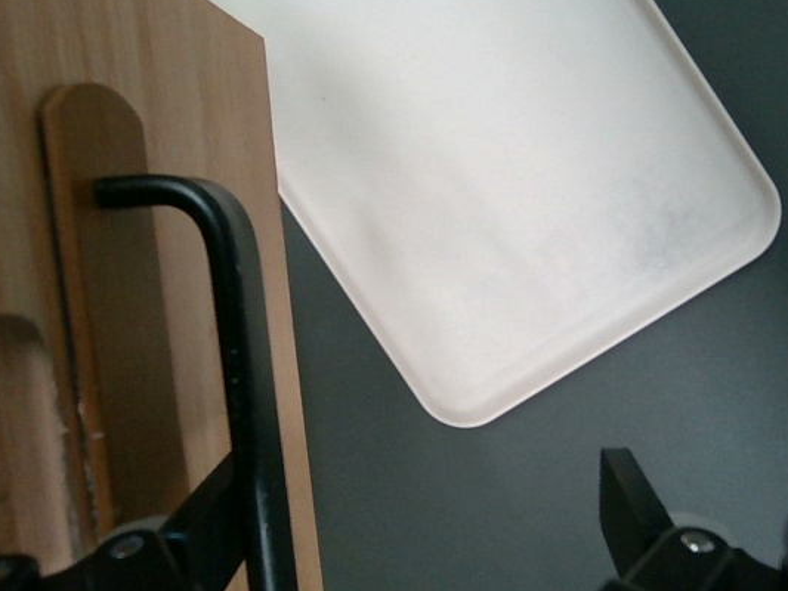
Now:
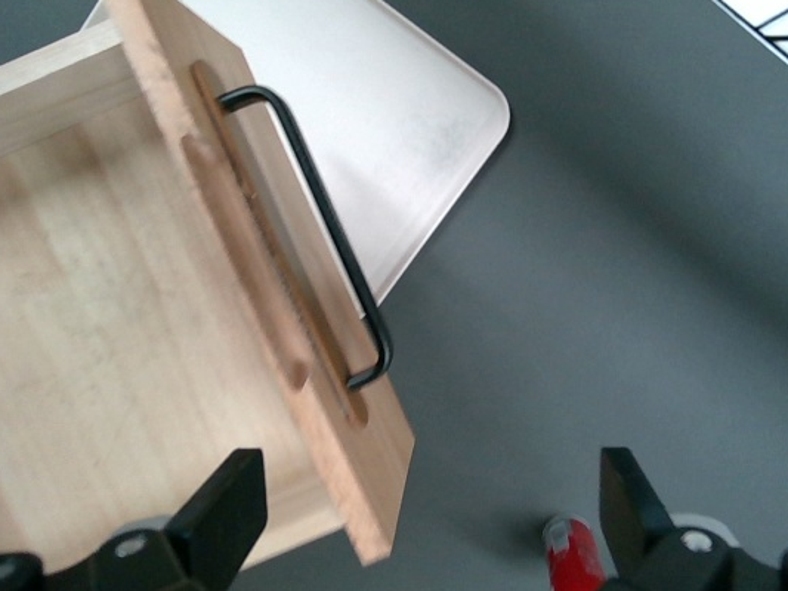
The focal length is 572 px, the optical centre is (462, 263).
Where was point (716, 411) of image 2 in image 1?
out of view
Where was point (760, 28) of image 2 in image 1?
out of view
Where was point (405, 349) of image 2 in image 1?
[501, 484]
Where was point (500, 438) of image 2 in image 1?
out of view
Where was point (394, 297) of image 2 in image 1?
[511, 413]
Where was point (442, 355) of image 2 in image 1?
[547, 510]
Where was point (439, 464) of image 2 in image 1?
out of view
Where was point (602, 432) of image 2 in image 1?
out of view
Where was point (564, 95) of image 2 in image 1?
out of view
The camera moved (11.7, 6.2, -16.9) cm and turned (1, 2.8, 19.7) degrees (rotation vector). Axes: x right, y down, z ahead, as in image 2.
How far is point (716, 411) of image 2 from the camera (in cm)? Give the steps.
Match in image 1: out of view, so can't triangulate
Depth ≈ 56.7 cm
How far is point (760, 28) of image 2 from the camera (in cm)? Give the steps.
Match in image 1: out of view, so can't triangulate
Depth ≈ 53.0 cm
